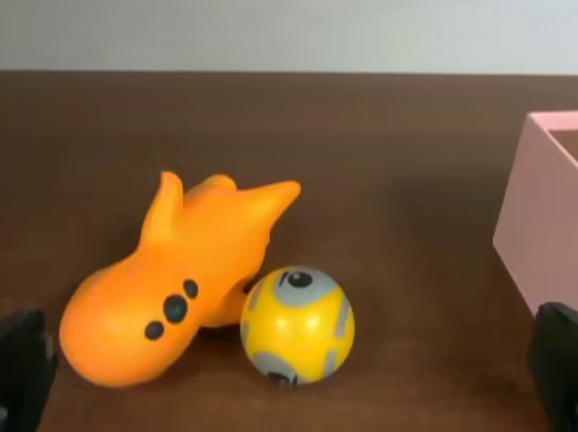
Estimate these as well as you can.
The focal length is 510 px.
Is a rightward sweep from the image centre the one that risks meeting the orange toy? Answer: no
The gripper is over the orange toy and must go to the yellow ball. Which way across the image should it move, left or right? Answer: right
